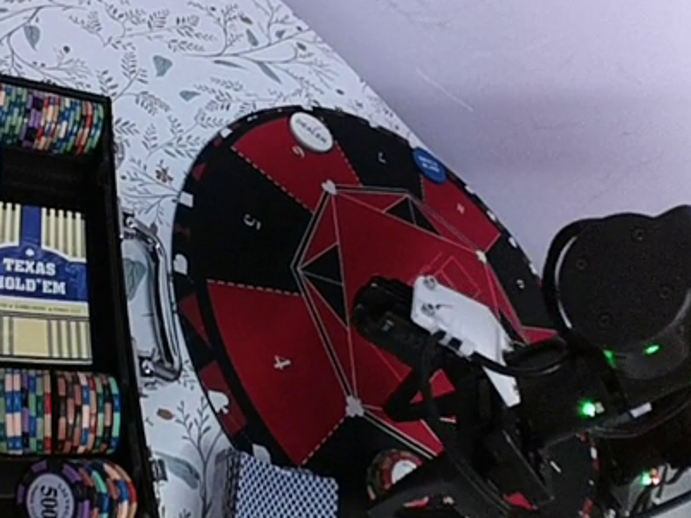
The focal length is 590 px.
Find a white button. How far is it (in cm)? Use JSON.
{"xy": [308, 129], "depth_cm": 55.0}
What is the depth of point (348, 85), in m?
0.657
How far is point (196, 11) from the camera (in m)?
0.562
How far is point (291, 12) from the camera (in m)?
0.683
